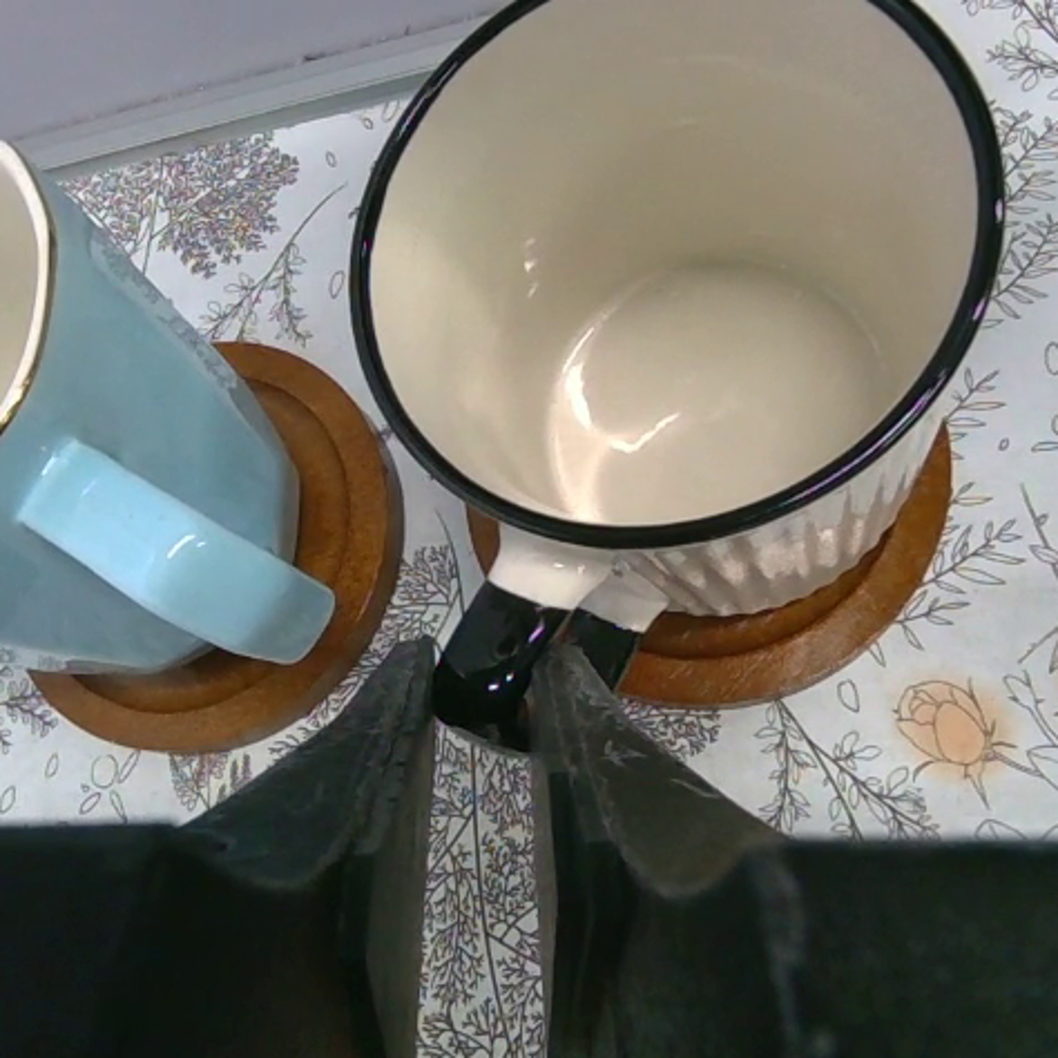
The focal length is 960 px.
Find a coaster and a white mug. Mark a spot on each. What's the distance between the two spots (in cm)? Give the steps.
Coaster: pixel (737, 659), depth ≈ 20.8 cm
White mug: pixel (679, 239), depth ≈ 19.4 cm
Offset across the image ≈ 8.8 cm
Depth offset = 20.8 - 19.4 = 1.4 cm
Total distance = √(offset across the image² + depth offset²) = √(8.8² + 1.4²) = 8.9 cm
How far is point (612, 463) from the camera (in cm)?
20.4
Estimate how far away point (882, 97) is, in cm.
13.7
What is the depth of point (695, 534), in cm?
12.1
